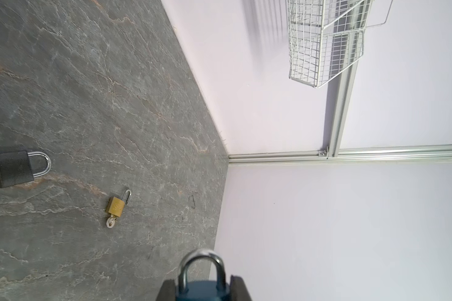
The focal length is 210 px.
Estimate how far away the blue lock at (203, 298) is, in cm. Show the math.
Physical size ≈ 2.1 cm
Endpoints: (176, 298), (229, 298)
Size in the image = 229 - 176 = 53 px
Depth = focal length * physical size / size in the image = 210 * 2.1 / 53 = 8.3 cm
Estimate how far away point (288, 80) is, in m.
0.592
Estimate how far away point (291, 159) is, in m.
0.834
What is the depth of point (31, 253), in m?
0.232
